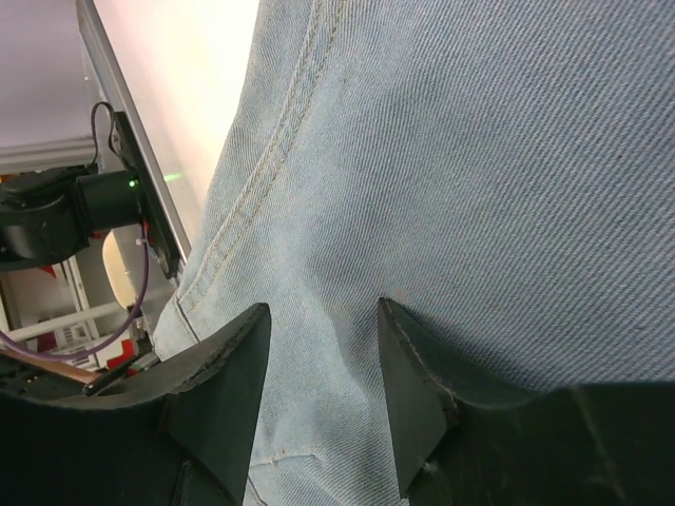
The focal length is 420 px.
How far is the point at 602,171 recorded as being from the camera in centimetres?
7.7

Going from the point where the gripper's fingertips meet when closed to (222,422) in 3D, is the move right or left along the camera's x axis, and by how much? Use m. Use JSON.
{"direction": "left", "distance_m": 0.021}

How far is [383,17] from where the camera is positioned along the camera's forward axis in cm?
10.6

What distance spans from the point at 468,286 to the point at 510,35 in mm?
57

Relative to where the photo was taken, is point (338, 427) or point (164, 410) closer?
point (164, 410)

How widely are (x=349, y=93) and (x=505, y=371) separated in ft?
0.287

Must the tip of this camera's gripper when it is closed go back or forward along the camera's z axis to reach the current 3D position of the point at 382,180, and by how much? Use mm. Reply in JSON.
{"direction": "back", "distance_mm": 30}

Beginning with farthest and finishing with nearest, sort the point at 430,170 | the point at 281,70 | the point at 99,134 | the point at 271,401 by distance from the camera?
the point at 99,134 > the point at 271,401 > the point at 281,70 > the point at 430,170

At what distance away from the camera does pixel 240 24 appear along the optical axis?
0.178 metres

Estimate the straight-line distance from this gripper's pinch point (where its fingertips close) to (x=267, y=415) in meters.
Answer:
0.081

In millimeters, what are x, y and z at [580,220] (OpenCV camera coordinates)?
(48, -7, 82)

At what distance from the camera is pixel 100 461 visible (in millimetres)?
52

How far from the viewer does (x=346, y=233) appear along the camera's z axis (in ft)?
0.442

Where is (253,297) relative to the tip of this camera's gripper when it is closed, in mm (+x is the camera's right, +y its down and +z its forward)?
(-34, 0, 42)

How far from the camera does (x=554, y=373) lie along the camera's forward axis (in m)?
0.095

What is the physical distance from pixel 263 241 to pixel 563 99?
124mm

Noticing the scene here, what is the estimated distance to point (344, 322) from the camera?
14.9cm

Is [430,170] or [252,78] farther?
[252,78]

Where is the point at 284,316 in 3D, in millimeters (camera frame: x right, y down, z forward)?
(-23, 26, 176)

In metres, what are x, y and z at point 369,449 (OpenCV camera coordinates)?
(0.011, 0.069, 0.147)

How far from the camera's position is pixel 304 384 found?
0.172m

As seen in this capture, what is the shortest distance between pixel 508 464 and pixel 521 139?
0.065m

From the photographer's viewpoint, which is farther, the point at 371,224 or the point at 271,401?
the point at 271,401

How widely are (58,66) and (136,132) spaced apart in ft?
1.062

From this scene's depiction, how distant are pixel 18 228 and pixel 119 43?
0.189 meters

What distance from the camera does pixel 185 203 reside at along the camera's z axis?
12.72 inches

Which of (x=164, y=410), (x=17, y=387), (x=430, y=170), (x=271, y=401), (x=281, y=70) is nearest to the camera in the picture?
(x=164, y=410)
